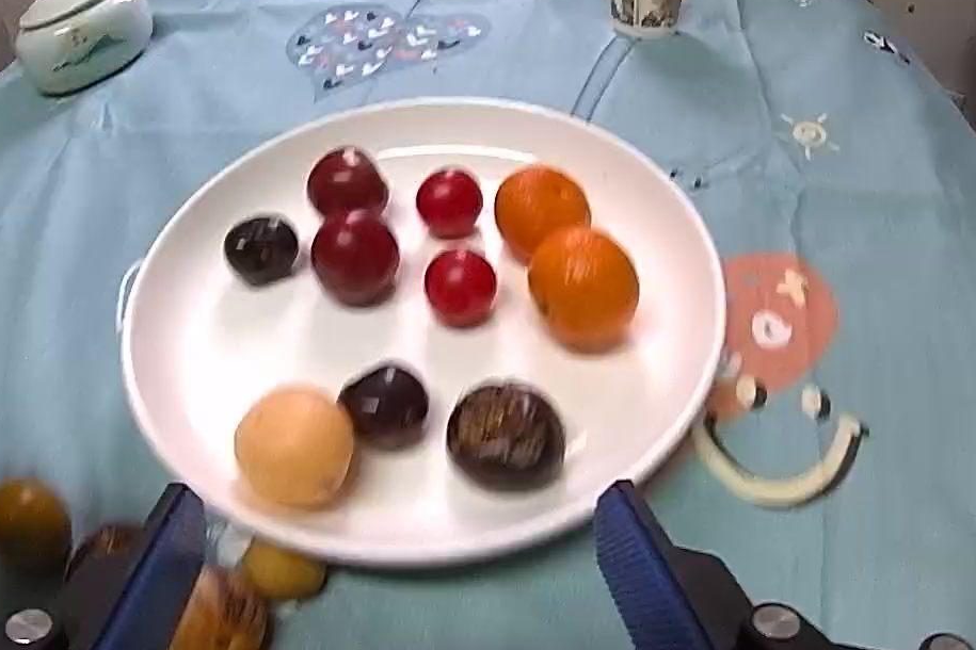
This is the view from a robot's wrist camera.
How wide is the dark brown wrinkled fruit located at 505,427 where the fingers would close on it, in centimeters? 4 cm
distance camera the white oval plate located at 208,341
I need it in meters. 0.29 m
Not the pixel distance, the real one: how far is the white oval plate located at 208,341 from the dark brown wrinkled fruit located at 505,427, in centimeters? 15 cm
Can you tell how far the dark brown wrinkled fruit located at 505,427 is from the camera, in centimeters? 22 cm
